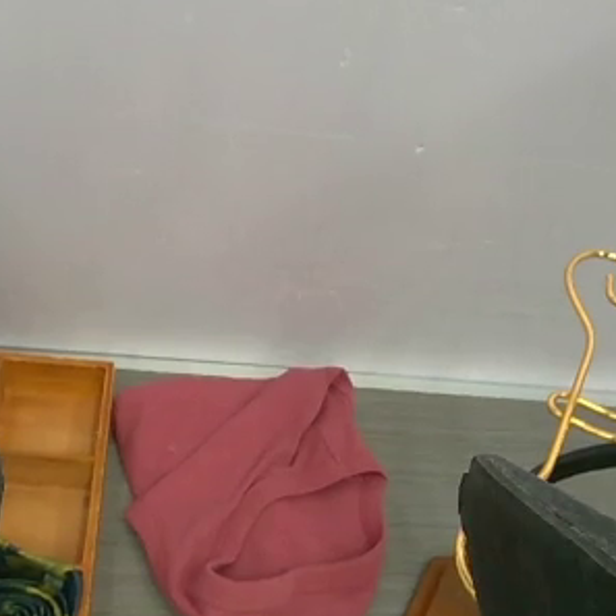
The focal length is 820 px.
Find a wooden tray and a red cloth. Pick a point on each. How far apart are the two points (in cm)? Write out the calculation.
Wooden tray: at (48, 407), depth: about 65.5 cm
Red cloth: at (256, 480), depth: about 61.3 cm
Gap across the image: about 17.4 cm
Depth gap = 65.5 - 61.3 = 4.2 cm
Distance = sqrt(gap across the image^2 + depth gap^2) = sqrt(17.4^2 + 4.2^2) = 17.9 cm
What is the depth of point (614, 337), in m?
0.72
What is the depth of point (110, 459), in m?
0.64
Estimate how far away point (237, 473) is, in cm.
61.4
